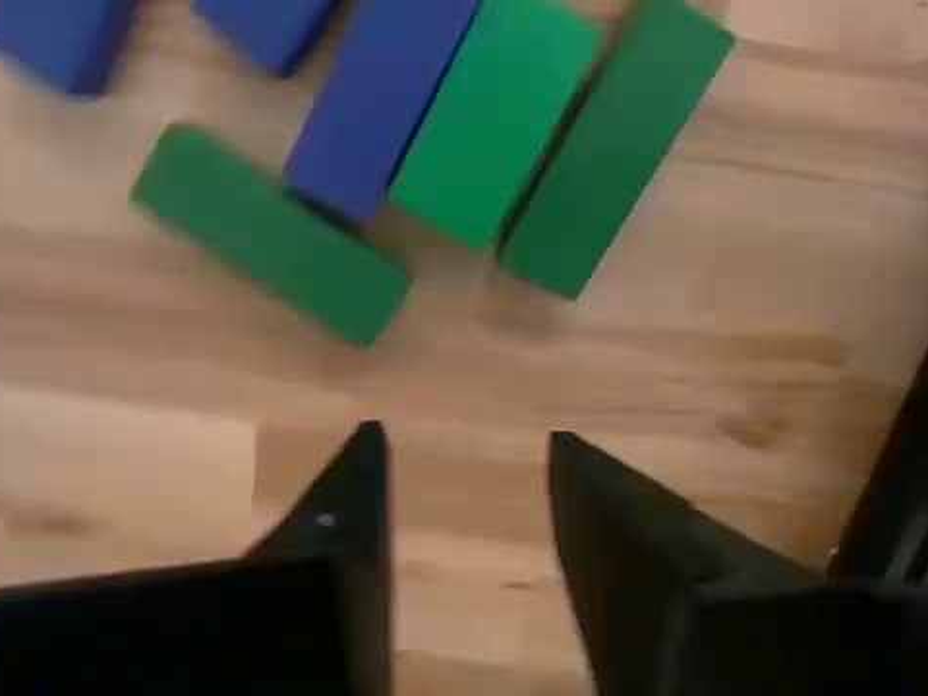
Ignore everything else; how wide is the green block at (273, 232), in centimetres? 2.6 centimetres
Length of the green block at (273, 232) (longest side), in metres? 0.075 metres
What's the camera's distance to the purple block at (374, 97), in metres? 0.155 metres
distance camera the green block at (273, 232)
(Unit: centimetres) 16.8 centimetres
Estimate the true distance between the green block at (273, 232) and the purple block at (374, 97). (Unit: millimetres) 44 millimetres
